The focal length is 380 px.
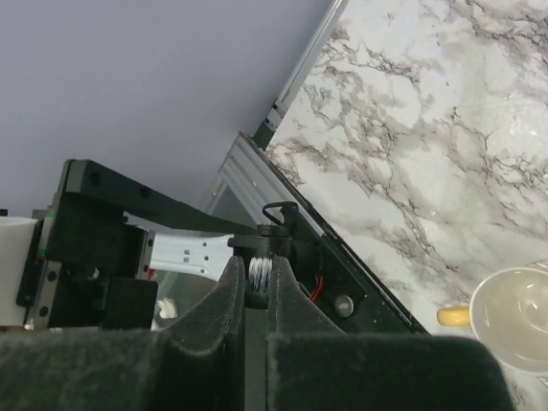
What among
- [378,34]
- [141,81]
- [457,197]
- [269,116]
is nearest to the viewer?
[457,197]

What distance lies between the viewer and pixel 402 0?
1.641 feet

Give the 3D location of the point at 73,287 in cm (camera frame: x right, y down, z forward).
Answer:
(-12.4, 5.1, 23.0)

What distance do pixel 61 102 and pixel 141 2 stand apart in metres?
0.174

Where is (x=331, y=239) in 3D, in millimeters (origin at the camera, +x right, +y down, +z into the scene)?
(83, 49, 548)

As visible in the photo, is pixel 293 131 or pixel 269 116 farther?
pixel 269 116

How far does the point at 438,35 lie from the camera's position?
1.509 ft

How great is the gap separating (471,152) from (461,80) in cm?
8.7

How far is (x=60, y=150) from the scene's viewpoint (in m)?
0.563

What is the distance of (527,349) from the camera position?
0.311 meters

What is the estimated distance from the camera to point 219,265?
0.467m

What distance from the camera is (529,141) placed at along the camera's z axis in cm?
37.9

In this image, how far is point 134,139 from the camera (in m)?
0.616

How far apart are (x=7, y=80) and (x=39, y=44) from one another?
6.2 centimetres

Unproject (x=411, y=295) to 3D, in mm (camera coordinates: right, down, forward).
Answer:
(168, 110, 453)

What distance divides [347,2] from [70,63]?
40.6cm

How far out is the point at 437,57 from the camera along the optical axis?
0.459m

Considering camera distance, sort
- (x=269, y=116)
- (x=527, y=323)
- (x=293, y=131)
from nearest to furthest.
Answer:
1. (x=527, y=323)
2. (x=293, y=131)
3. (x=269, y=116)

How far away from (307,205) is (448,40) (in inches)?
11.37

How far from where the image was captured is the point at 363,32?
0.542 m

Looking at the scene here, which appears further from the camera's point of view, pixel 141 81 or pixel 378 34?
pixel 141 81

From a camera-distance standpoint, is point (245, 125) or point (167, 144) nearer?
point (167, 144)

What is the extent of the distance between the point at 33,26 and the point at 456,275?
1.879 feet
